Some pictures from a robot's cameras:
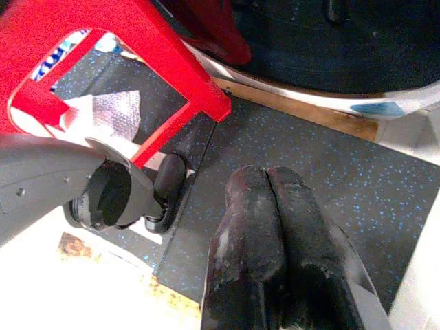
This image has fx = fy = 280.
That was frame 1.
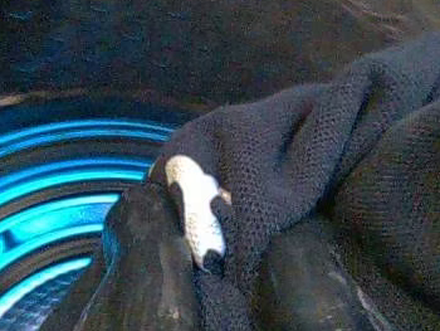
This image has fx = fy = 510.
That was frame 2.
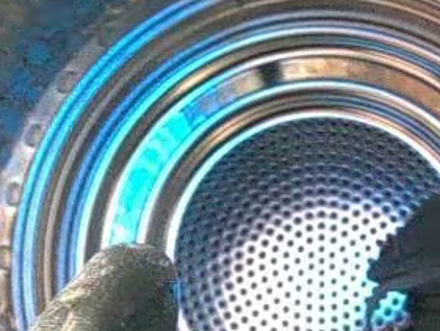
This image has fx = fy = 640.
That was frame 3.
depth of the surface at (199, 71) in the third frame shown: 68 centimetres.
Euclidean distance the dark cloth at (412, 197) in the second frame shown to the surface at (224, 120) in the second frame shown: 4 centimetres.
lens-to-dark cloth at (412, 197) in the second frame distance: 8 centimetres.
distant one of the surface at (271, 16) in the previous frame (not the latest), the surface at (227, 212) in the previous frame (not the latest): The surface at (271, 16) in the previous frame (not the latest).
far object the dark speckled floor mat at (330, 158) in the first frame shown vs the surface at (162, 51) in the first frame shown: The dark speckled floor mat at (330, 158) in the first frame shown.
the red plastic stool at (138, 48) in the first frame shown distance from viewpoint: 35 centimetres.
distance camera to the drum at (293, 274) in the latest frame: 65 centimetres.
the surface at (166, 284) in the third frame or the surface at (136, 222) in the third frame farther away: The surface at (136, 222) in the third frame.
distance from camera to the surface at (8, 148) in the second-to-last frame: 52 centimetres.
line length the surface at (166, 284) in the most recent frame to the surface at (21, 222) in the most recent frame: 56 centimetres.
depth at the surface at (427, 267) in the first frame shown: 55 centimetres.
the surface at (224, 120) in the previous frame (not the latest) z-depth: 10 centimetres.
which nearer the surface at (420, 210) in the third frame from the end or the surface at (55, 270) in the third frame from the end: The surface at (420, 210) in the third frame from the end.
